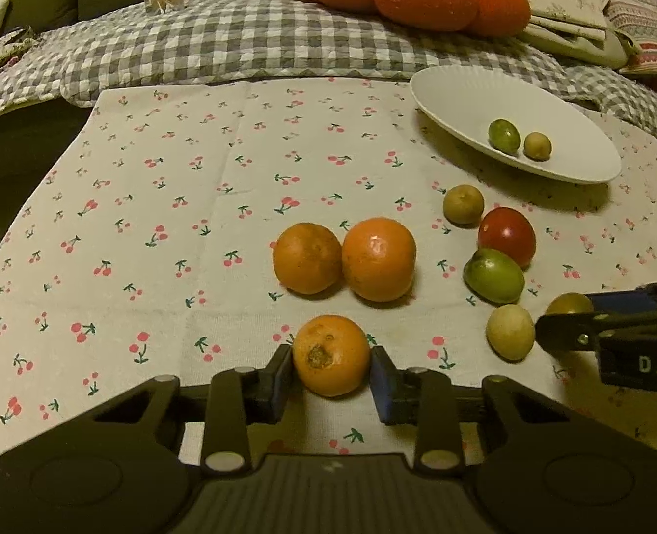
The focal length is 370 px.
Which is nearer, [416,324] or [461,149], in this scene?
[416,324]

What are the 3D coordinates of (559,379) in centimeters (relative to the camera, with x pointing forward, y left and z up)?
(16.0, -12.2, -6.0)

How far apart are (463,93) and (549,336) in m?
0.28

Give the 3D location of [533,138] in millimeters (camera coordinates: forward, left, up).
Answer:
(282, -186, 117)

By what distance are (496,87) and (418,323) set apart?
0.31m

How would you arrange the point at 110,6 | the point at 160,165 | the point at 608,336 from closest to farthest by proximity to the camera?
the point at 608,336 < the point at 160,165 < the point at 110,6

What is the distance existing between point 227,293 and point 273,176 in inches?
4.12

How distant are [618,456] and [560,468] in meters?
0.01

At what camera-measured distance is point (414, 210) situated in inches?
9.37

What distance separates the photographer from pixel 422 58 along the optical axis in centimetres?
37.2

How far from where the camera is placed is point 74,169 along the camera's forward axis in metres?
0.26

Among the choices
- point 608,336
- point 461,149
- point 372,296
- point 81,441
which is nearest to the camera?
point 81,441

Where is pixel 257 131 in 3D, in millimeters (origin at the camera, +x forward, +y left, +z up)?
(300, 62, 118)

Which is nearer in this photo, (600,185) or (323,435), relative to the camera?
(323,435)

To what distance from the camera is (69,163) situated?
0.27 metres

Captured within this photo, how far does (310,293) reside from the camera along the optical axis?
0.618 feet

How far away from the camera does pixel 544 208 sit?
0.25 meters

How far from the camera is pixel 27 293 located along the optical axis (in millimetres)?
180

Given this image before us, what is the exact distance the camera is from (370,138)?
0.29 m

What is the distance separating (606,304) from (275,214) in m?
0.21

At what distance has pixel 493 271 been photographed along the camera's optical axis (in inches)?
7.09

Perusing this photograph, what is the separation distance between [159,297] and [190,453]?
8.9 cm

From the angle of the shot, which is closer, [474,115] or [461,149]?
[461,149]
